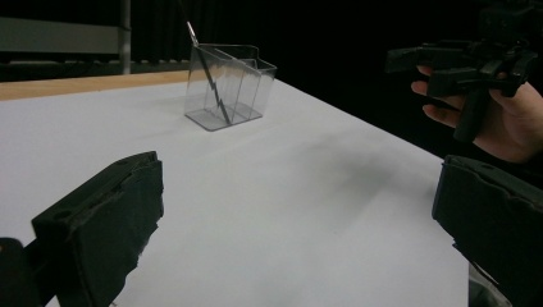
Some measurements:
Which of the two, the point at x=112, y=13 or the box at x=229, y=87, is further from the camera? point at x=112, y=13
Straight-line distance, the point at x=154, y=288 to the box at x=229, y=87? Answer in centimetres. 25.7
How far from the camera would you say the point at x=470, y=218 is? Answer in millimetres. 74
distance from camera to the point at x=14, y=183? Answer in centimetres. 22.7
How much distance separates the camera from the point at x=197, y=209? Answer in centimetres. 25.9
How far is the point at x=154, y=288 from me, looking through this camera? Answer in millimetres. 187
